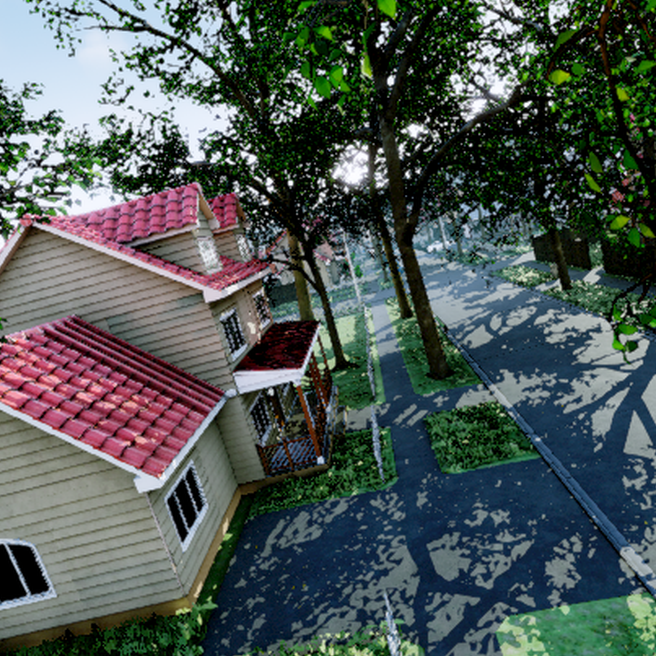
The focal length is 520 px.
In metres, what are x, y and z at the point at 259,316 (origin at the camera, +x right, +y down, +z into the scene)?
(-2.72, -0.43, 21.24)

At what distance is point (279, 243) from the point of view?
238ft

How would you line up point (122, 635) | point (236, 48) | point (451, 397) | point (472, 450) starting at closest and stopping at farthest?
1. point (122, 635)
2. point (472, 450)
3. point (451, 397)
4. point (236, 48)

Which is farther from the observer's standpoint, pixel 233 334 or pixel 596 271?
pixel 596 271

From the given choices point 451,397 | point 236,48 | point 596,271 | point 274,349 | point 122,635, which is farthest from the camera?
point 596,271

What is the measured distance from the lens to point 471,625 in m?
8.93

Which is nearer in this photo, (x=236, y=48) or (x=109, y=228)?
(x=109, y=228)

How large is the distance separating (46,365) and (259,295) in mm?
10873

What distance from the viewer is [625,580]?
9.04 meters

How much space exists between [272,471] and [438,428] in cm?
551

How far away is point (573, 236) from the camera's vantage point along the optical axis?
4429cm

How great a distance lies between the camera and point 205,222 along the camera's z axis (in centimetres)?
1702

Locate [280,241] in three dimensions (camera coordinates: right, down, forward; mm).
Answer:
(-6353, -11768, 72507)

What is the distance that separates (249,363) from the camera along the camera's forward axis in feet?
53.8

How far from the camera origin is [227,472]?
15648mm

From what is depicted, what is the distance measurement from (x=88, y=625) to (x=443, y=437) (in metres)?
10.7

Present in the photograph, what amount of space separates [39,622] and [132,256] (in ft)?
29.8

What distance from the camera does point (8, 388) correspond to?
10.7 m

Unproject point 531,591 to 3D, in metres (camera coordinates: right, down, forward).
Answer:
(3.77, 4.88, 9.31)

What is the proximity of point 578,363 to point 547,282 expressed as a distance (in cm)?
1779

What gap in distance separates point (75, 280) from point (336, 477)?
374 inches

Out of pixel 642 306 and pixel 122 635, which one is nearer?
pixel 122 635

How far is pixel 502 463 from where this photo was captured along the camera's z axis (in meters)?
14.1
